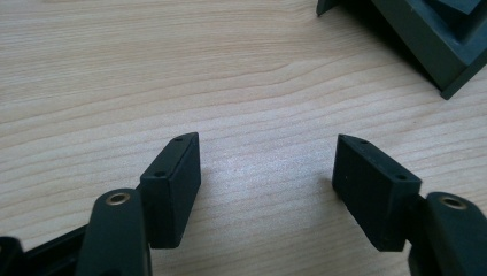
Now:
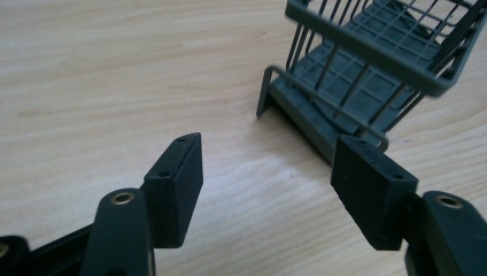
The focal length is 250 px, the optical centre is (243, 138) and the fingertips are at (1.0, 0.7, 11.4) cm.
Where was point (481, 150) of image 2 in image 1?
out of view
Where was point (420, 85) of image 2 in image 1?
out of view
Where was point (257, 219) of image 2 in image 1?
[310, 124]
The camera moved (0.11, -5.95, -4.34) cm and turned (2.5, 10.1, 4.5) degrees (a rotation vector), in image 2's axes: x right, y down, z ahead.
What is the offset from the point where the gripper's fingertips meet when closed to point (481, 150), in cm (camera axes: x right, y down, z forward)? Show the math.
Match in image 1: out of view, so can't triangulate
Depth by eye ≈ 22.9 cm
Right of the camera ≈ 22.0 cm
Down from the camera ≈ 1.1 cm
From the fingertips = (right, down, depth) - fingertips = (22.0, 1.1, 22.9) - (1.0, 0.7, 11.4) = (21.0, 0.4, 11.5) cm
Would closing now pinch that exact spot? no
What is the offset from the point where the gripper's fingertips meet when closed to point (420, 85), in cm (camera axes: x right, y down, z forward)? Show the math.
Match in image 1: out of view, so can't triangulate
Depth by eye ≈ 12.3 cm
Right of the camera = (x - centre x) × depth / focal length = (420 - 243) × 12.3 / 250 = 8.7 cm
Down from the camera = (y - centre y) × depth / focal length = (85 - 138) × 12.3 / 250 = -2.6 cm
From the fingertips = (right, down, depth) - fingertips = (8.7, -2.6, 12.3) - (1.0, 0.7, 11.4) = (7.7, -3.3, 0.9) cm
Would closing now pinch that exact spot? no
